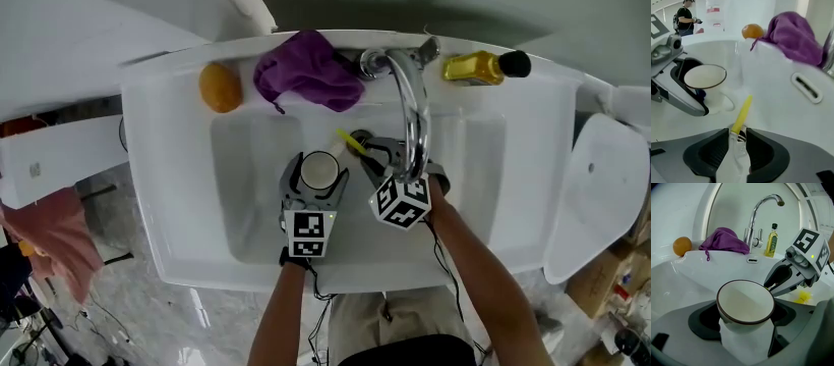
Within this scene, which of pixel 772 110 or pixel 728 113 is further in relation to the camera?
pixel 728 113

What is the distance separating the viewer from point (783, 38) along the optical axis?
96mm

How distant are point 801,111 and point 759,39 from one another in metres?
0.185

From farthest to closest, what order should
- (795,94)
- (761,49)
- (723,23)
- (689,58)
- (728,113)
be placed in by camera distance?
(723,23) → (728,113) → (761,49) → (689,58) → (795,94)

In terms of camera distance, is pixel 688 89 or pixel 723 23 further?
pixel 723 23

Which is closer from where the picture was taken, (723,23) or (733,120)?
(733,120)

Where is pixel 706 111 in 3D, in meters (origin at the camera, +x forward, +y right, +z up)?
(0.103, -0.055, -0.031)

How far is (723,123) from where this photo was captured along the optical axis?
6.72 inches

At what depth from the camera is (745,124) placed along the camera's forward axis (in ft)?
0.556

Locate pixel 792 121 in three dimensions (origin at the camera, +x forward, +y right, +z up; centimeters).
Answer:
(9.8, 7.6, -4.6)

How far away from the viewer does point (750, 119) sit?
17.9 cm

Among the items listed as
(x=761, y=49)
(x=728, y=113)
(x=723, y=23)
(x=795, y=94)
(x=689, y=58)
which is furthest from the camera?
(x=723, y=23)

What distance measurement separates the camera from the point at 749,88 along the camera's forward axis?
0.696ft

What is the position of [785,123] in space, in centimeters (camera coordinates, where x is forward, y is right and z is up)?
(10.9, 7.2, -5.3)

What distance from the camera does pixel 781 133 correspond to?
0.114 metres

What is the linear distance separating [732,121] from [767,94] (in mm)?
106

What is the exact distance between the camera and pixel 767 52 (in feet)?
0.454

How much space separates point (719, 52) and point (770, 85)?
240 mm

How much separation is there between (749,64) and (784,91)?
0.127 m

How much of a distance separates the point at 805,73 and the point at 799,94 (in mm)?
29

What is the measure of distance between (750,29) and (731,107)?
0.835 feet

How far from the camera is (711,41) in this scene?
0.242 metres

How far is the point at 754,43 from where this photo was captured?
169 mm
